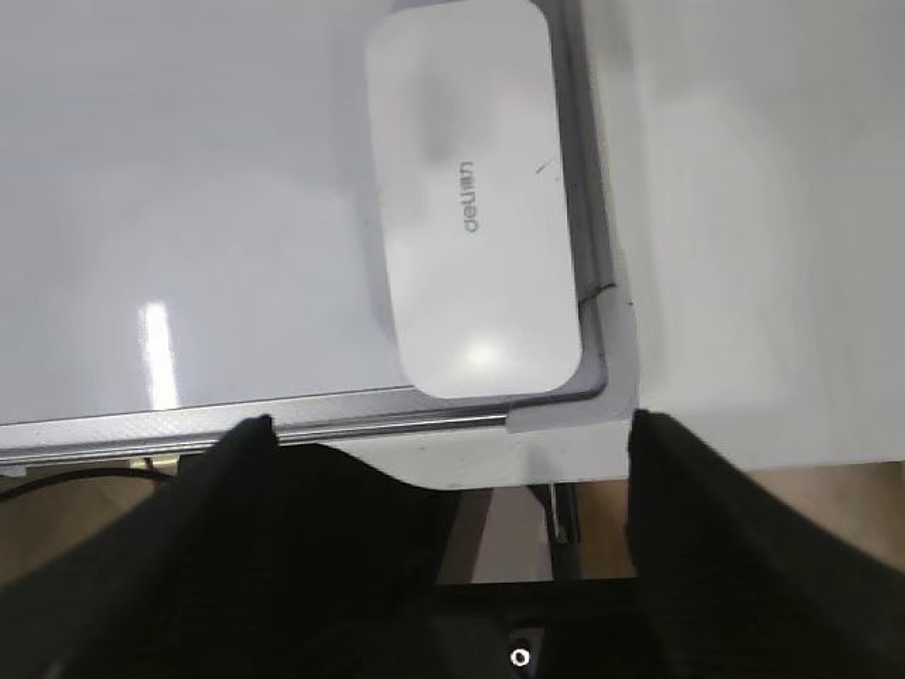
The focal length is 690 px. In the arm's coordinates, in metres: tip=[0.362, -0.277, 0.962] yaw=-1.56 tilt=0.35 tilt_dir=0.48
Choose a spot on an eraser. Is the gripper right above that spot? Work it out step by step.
Eraser: at (474, 198)
Spot straight below the gripper: (497, 351)
Gap right in the image ~ -0.007 m
Gap up in the image ~ 0.050 m
Image right, in the arm's axes = (cos(yaw), sin(yaw)) = (cos(-1.56), sin(-1.56)) = (0.011, -1.000)
Image up, in the arm's axes = (-sin(yaw), cos(yaw)) = (1.000, 0.011)
Move = gap right * image right + gap up * image up = -0.007 * (0.011, -1.000) + 0.050 * (1.000, 0.011) = (0.050, 0.008) m
New position = tip + move = (0.362, -0.277) + (0.050, 0.008) = (0.412, -0.269) m
Length of the move = sqrt(0.050**2 + 0.008**2) = 0.051 m
Lined up (within 0.02 m)? 0.051 >= 0.02, so no
